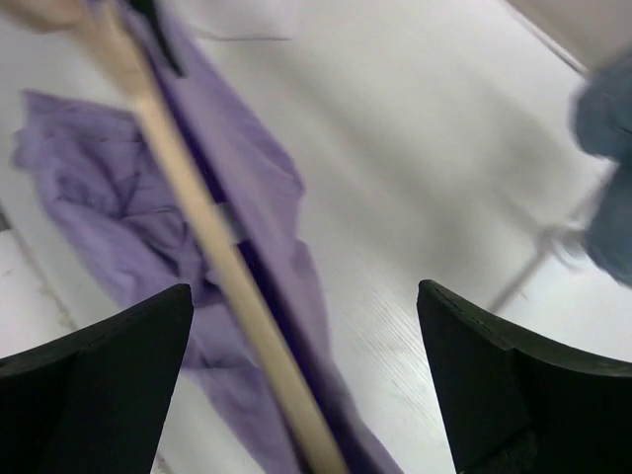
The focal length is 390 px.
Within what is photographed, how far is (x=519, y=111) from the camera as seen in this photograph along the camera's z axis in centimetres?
51.0

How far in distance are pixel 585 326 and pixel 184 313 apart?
464mm

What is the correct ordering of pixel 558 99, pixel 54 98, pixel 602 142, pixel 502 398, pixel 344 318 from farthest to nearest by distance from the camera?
1. pixel 558 99
2. pixel 54 98
3. pixel 344 318
4. pixel 602 142
5. pixel 502 398

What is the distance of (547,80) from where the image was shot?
0.525 m

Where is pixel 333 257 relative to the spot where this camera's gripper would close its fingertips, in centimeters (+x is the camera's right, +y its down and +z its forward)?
(2.3, 0.1, 29.8)

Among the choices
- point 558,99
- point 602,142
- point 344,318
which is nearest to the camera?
point 602,142

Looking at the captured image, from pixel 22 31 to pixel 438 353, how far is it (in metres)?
0.659

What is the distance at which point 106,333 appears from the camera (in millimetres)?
94

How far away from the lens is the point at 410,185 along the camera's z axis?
47.5 cm

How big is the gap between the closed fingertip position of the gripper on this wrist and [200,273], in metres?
0.288

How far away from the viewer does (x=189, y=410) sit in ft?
1.304

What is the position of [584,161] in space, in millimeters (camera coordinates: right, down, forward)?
(340, -100, 493)

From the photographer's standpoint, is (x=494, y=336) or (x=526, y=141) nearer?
(x=494, y=336)

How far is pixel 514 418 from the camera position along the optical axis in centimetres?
7.5

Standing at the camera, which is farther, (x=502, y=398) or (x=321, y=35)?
(x=321, y=35)

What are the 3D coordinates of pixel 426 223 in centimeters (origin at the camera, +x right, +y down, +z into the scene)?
(12.8, -1.9, 46.3)

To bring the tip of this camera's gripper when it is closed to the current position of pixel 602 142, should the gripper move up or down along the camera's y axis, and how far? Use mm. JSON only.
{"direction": "up", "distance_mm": 86}

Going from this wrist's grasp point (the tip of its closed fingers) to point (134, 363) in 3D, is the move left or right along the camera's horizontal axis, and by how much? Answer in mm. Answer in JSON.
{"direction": "left", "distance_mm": 43}

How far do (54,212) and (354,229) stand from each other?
1.088 ft

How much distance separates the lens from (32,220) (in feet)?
1.460

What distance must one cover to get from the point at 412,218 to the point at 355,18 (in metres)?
0.301

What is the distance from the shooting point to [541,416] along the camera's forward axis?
66 millimetres

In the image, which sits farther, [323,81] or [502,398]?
[323,81]

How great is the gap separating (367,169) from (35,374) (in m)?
0.440

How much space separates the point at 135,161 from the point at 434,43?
1.381ft

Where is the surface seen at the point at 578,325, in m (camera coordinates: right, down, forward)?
(0.294, 0.097, 0.436)

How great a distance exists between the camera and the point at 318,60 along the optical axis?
0.519m
